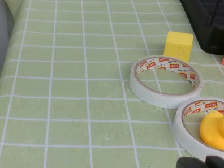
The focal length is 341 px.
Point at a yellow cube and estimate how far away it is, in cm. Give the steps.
Position in the image: (178, 45)
Edge pixels: (165, 43), (192, 48)
Size in the image = sqrt((192 - 165)^2 + (48 - 43)^2) = 27 px
Real size: about 3.6 cm
Depth = focal length * real size / size in the image = 341 * 3.6 / 27 = 45.5 cm
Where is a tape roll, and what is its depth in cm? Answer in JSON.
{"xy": [192, 136], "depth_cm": 36.9}
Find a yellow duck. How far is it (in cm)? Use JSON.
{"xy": [223, 132], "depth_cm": 36.2}
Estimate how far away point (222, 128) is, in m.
0.36
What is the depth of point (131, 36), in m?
0.56
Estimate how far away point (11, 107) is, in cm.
41.8
